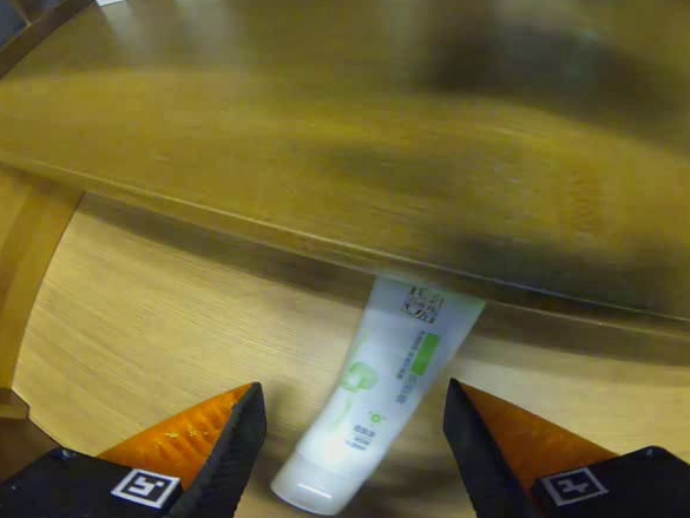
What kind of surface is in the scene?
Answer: Light brown wood
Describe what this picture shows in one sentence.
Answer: A gripper with orange fingers is reaching toward a white and green squeeze tube lying in an open wooden drawer, partly under the wooden top.
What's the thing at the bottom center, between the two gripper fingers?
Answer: It's a white plastic squeeze tube with green print and a white cap.
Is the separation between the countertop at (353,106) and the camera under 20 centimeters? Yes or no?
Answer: yes
